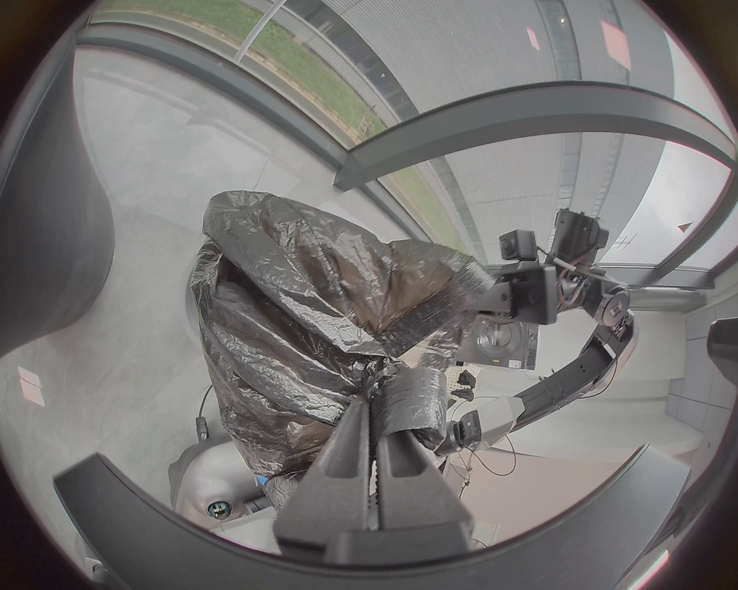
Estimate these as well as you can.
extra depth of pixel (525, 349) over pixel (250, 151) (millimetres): 910
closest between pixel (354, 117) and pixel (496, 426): pixel (496, 426)
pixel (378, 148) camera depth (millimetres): 607
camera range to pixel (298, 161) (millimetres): 602
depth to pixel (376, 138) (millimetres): 628
